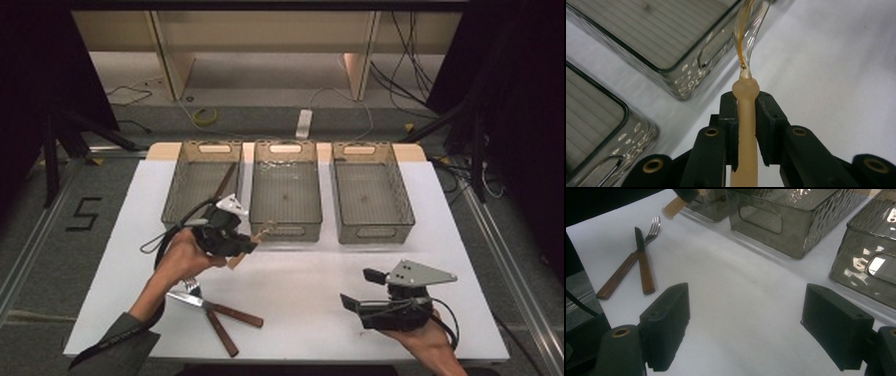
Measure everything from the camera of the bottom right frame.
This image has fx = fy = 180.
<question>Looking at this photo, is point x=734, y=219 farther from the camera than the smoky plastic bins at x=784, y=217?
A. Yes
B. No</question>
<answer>A. Yes</answer>
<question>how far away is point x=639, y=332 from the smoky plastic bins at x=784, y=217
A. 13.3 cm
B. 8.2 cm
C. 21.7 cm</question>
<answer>C. 21.7 cm</answer>
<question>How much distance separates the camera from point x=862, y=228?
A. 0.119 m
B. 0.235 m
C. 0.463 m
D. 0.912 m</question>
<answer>B. 0.235 m</answer>
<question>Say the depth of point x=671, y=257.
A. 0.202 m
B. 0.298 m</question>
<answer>B. 0.298 m</answer>
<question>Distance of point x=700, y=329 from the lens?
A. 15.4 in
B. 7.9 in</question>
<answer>B. 7.9 in</answer>
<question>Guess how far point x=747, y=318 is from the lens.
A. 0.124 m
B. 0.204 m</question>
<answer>B. 0.204 m</answer>
